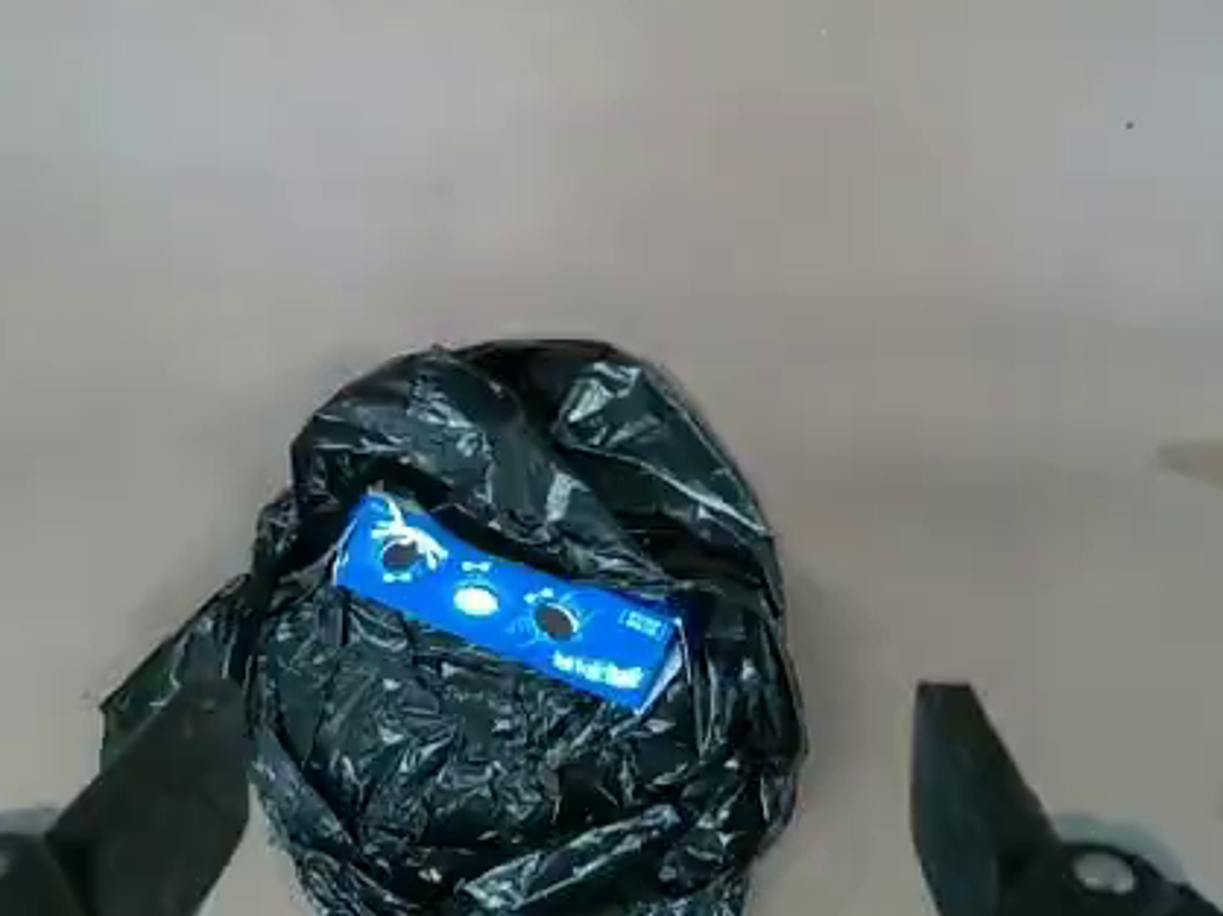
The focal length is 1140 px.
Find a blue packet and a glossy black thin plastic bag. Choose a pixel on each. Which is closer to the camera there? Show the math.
Blue packet: at (598, 639), depth ≈ 58.3 cm
Glossy black thin plastic bag: at (539, 850), depth ≈ 64.3 cm
Comparison: 58.3 < 64.3
Closer to the camera: blue packet
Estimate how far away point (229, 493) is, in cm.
64.2
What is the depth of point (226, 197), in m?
0.62
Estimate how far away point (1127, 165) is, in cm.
61.4
